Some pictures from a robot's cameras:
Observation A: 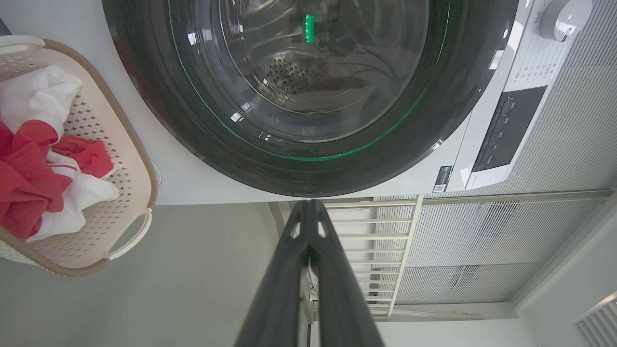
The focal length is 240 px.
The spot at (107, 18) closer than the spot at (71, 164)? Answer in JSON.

{"value": true}

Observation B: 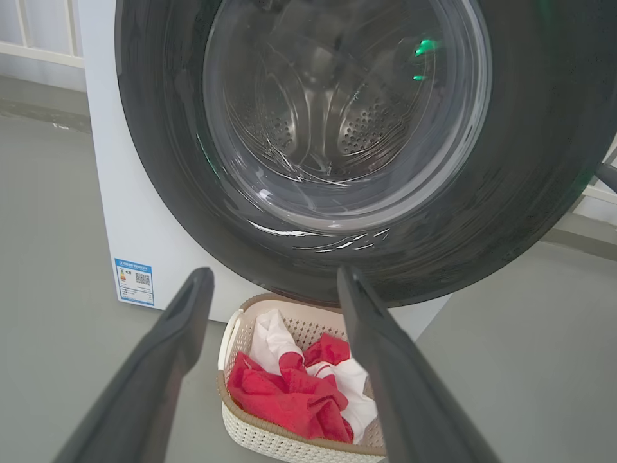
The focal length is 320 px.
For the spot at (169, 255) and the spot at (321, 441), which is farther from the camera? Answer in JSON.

{"value": "spot at (169, 255)"}

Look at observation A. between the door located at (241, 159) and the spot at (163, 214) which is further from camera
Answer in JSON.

{"value": "spot at (163, 214)"}

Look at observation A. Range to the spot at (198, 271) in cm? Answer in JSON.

{"value_cm": 77.4}

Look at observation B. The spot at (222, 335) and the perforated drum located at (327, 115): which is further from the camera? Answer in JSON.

{"value": "spot at (222, 335)"}

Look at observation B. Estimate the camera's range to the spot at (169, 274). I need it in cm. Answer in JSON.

{"value_cm": 52.7}

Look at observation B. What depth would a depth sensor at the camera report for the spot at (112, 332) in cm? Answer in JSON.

{"value_cm": 54.2}

